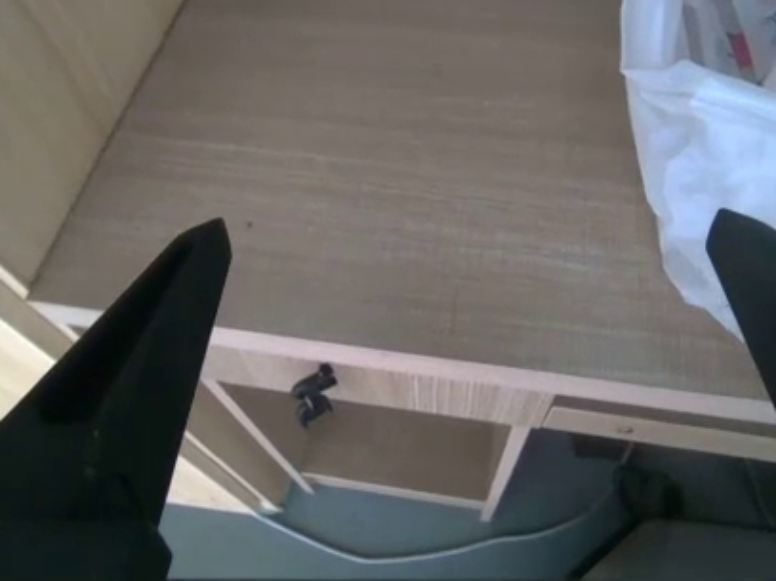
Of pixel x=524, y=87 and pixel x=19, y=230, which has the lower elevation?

pixel x=524, y=87

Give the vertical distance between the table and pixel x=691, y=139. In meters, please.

0.085 meters

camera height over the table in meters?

0.324 meters

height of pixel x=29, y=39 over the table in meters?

0.092 meters

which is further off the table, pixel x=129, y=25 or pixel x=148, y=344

pixel x=148, y=344

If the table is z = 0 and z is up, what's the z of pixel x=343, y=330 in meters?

0.000 meters

